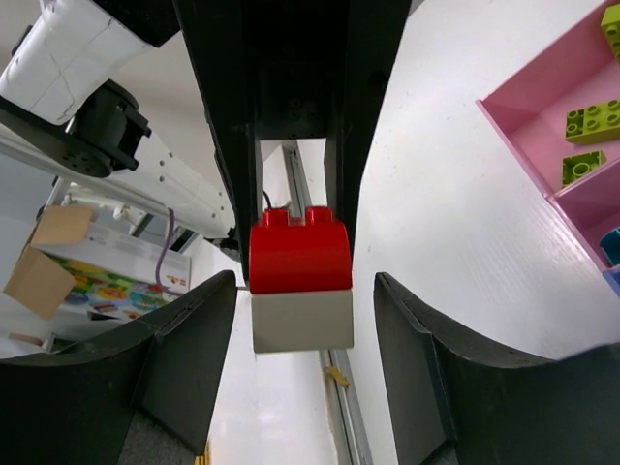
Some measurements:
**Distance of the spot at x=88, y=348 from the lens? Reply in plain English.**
It's about 7.3 cm away.

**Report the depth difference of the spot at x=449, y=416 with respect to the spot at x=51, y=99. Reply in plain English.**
That's about -26.0 cm.

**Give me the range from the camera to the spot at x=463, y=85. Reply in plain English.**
It's about 53.2 cm away.

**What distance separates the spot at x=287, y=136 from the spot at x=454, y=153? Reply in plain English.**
approx 35.9 cm

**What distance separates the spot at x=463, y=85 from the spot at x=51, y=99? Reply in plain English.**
Straight line: 48.9 cm.

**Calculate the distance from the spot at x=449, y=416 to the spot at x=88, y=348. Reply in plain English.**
6.8 cm or so.

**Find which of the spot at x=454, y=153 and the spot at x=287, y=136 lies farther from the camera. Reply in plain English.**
It would be the spot at x=454, y=153.

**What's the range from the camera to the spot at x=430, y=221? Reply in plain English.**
Roughly 48.3 cm.

